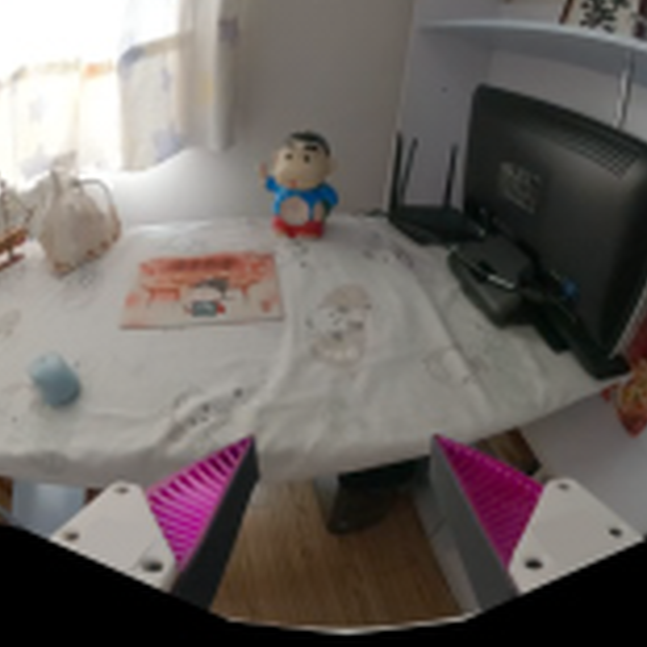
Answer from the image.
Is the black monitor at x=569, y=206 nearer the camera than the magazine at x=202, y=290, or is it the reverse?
the black monitor
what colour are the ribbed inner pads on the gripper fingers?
bright magenta pink
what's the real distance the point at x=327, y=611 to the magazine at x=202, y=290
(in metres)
0.96 metres
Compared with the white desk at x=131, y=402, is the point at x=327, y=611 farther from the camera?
yep
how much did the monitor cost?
can't tell from the photo
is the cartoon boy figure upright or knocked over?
upright
